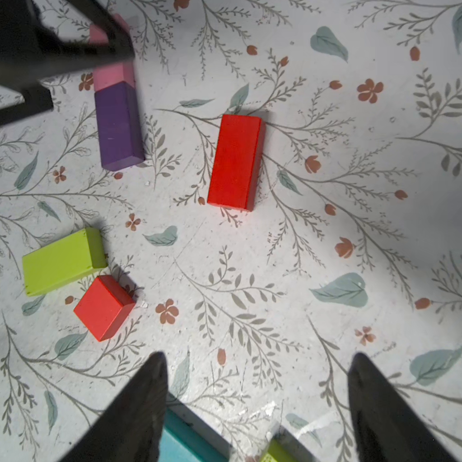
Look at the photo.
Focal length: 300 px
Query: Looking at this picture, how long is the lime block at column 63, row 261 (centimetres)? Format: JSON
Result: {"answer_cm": 6.3}
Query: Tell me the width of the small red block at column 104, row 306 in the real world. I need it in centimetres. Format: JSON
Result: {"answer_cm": 3.3}
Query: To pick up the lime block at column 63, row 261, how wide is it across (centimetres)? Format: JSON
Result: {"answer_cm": 3.2}
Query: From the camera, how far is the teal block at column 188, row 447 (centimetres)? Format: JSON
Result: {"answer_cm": 18.4}
